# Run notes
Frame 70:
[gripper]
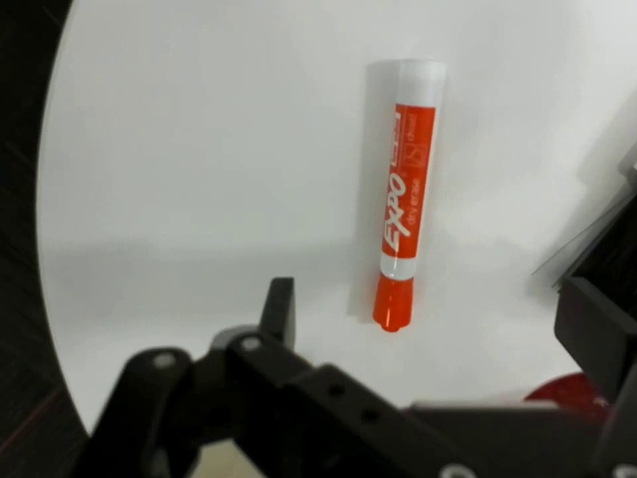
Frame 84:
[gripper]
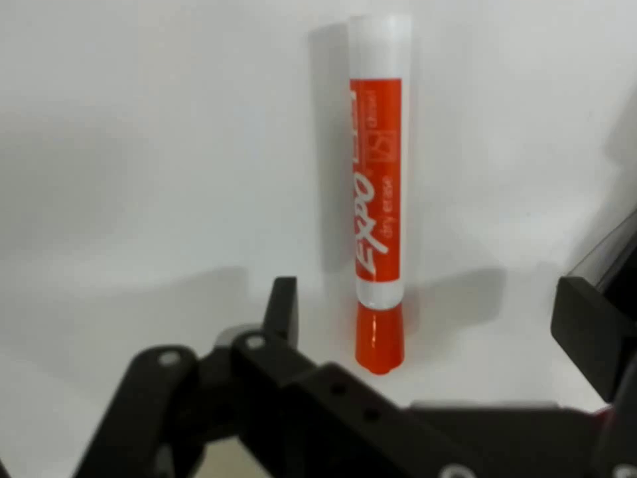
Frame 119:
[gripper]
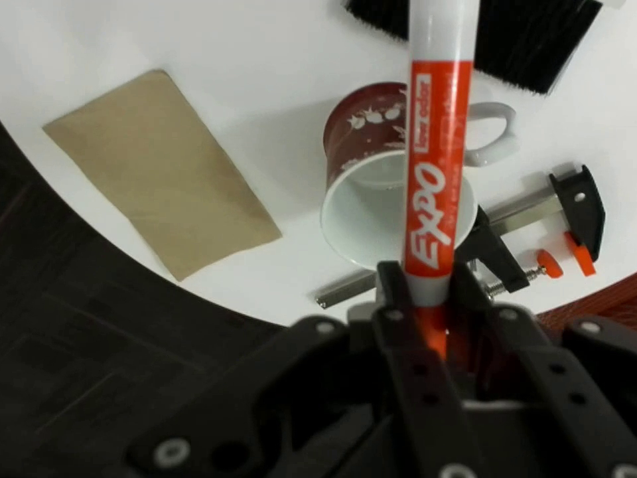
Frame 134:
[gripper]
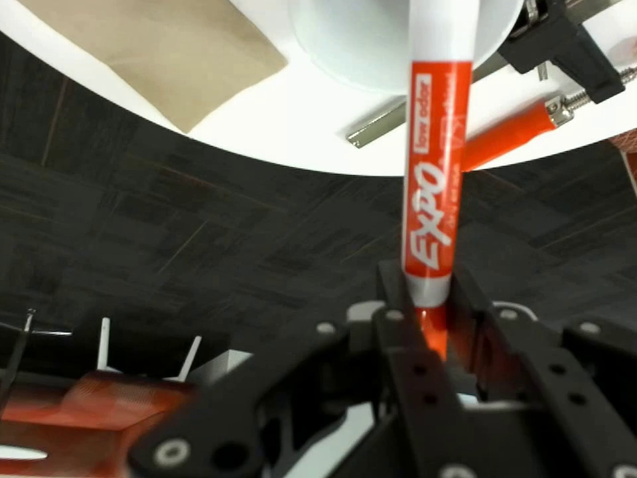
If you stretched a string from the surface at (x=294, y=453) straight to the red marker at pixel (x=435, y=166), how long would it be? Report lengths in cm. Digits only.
8.1

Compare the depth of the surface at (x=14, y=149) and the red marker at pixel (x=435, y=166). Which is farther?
surface at (x=14, y=149)

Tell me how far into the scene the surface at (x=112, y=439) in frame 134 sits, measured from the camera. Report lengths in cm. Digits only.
397.3

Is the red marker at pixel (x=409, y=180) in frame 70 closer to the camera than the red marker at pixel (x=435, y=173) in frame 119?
No

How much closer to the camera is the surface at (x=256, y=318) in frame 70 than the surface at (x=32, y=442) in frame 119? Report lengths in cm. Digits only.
203.6

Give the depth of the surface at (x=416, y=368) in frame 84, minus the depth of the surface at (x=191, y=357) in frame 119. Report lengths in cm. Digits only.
-158.3

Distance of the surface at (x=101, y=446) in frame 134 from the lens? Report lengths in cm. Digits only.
388.7

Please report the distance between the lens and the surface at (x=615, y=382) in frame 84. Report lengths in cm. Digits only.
12.5

